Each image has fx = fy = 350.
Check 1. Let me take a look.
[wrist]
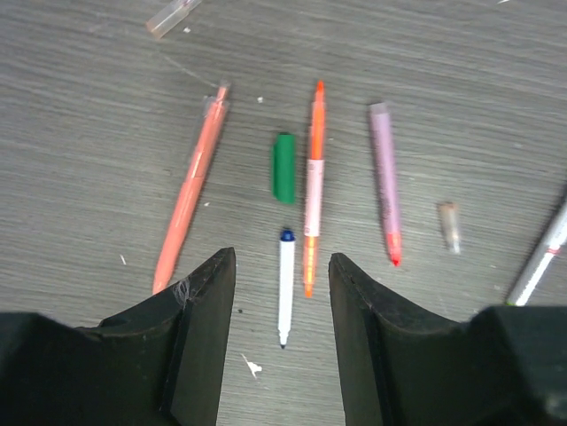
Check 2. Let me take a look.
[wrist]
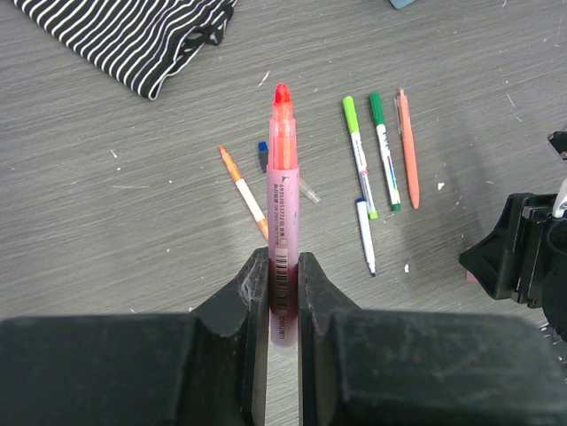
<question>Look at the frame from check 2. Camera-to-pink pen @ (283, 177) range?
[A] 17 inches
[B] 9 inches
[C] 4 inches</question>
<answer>[C] 4 inches</answer>
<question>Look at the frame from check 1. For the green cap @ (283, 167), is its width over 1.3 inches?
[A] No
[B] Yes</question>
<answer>[A] No</answer>
